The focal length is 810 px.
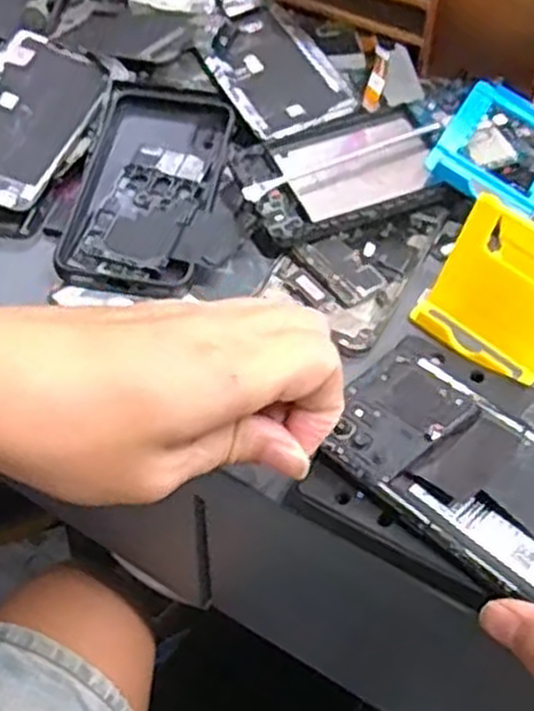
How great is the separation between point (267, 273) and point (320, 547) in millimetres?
407

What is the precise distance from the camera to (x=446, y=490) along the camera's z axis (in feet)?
1.078

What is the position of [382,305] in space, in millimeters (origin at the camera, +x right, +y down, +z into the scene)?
(60, -24, 436)

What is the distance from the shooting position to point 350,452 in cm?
34.0

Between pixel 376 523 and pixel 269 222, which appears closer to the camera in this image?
pixel 376 523

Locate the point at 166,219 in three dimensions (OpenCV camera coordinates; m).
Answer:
(-0.054, -0.071, 0.451)

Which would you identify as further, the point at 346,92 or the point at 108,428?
the point at 346,92

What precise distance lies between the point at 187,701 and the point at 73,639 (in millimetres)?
274

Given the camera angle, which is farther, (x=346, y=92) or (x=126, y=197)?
(x=346, y=92)

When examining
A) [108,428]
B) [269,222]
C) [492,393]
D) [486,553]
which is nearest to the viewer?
[108,428]

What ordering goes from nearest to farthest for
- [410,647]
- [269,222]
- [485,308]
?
[485,308], [269,222], [410,647]

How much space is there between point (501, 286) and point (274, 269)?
0.117 m

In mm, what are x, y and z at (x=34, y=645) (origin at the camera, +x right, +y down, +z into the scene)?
(-148, 185, 493)

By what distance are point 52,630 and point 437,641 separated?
38.0cm

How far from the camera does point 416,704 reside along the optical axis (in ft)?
2.377

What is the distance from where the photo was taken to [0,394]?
26.9 centimetres

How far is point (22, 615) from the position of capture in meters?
0.526

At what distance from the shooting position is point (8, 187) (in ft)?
1.538

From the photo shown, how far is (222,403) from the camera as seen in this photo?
0.278 m

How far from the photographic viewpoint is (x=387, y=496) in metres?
0.329

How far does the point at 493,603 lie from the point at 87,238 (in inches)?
10.85

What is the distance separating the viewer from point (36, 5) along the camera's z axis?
581mm

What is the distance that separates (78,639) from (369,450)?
292 millimetres
